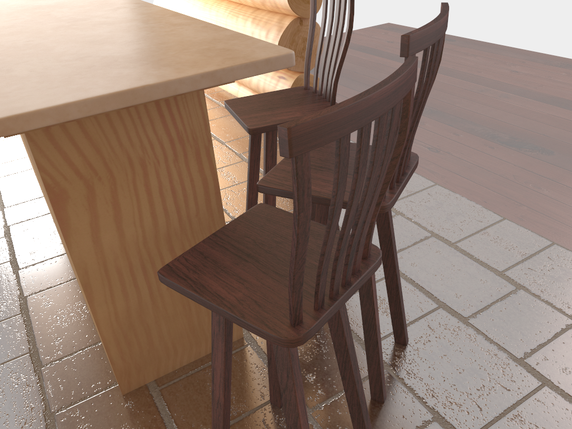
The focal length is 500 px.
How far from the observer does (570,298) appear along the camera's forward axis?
7.31ft

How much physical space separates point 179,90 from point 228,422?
1.00 m

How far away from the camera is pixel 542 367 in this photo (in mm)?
1916

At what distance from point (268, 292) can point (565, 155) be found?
3.06 metres

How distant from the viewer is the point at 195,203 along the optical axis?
5.73 ft

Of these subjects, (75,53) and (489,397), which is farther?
(489,397)

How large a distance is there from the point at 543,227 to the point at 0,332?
2796 mm

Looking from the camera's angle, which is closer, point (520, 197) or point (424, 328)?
point (424, 328)

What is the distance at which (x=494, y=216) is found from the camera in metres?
2.82

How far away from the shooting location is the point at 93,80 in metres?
1.20

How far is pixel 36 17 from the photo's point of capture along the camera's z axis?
2099 mm

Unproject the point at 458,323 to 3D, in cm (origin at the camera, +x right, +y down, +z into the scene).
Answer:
(75, 47, 214)

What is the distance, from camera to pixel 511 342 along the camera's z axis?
203 cm

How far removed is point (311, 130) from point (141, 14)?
1.53 m

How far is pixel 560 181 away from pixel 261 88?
2402mm

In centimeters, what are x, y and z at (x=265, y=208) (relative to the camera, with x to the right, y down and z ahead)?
(-6, -2, 142)

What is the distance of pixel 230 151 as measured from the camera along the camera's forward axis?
151 inches

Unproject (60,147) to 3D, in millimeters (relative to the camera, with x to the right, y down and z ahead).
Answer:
(-651, -192, 1427)

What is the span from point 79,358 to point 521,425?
1754 mm

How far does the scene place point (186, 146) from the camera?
164 centimetres

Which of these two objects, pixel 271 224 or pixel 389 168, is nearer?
pixel 389 168

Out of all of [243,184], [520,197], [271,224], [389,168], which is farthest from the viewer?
[243,184]

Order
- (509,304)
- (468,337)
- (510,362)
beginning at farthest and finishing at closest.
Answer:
1. (509,304)
2. (468,337)
3. (510,362)
